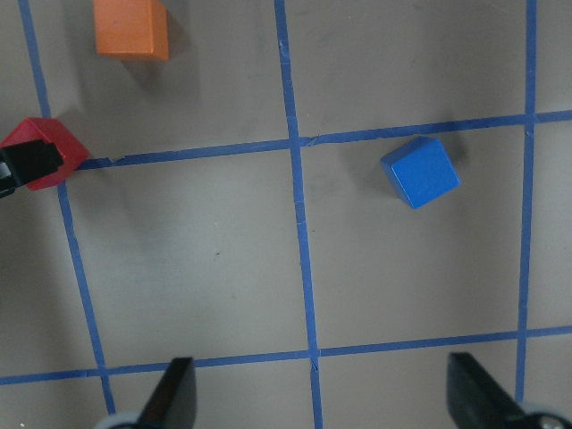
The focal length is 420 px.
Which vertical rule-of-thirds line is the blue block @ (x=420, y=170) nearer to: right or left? right
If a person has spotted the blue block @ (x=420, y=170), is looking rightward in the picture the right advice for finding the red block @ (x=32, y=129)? no
